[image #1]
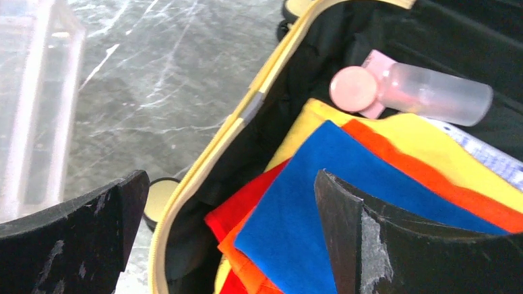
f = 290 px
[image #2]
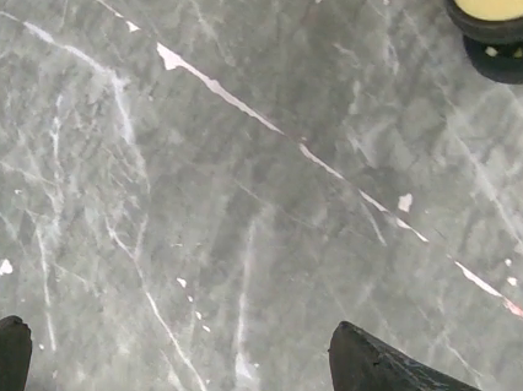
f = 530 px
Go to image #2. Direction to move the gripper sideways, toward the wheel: right.
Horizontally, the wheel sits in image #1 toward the left.
